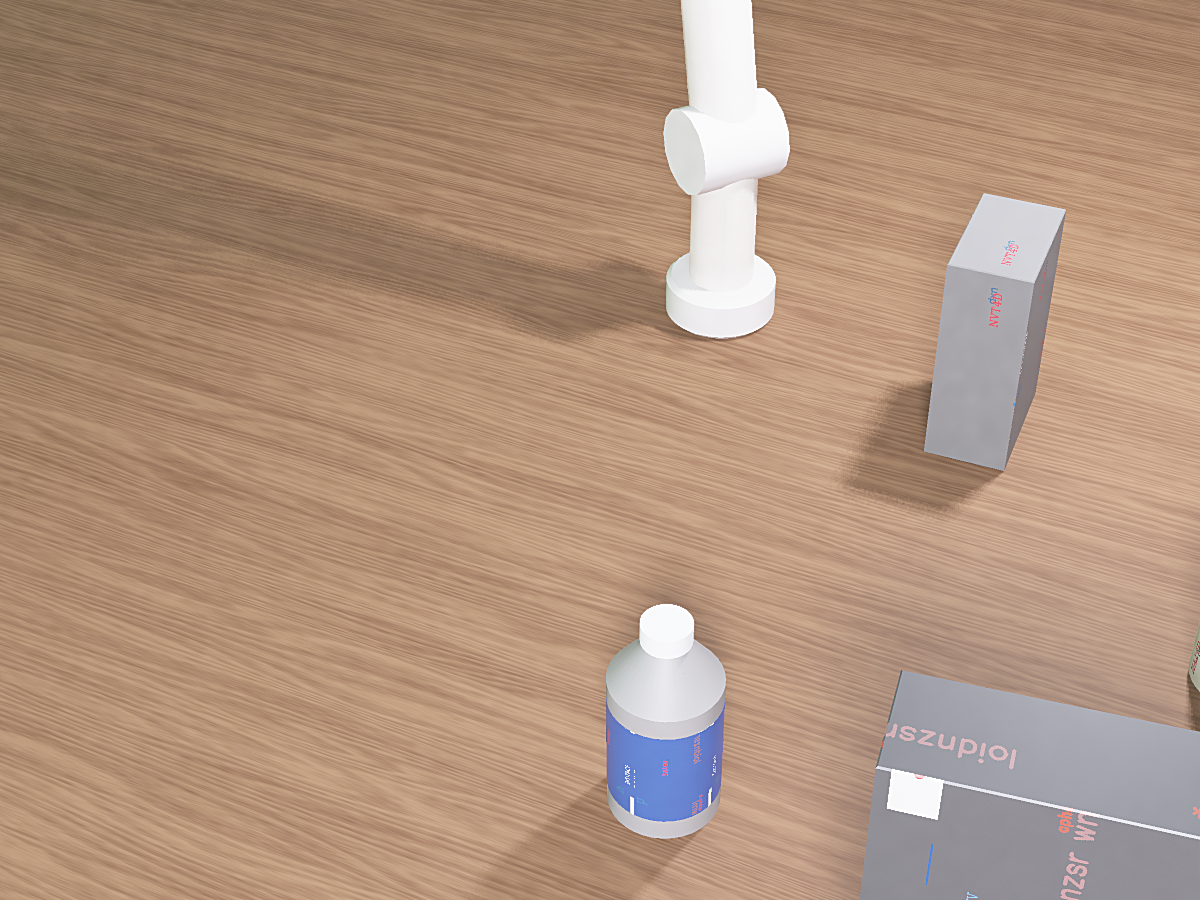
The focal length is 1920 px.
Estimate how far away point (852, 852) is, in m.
1.11
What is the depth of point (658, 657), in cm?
105.7
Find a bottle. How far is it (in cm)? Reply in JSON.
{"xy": [664, 728], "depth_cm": 106.4}
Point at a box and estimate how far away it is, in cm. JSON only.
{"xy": [993, 330], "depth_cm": 131.5}
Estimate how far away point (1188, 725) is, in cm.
118.9
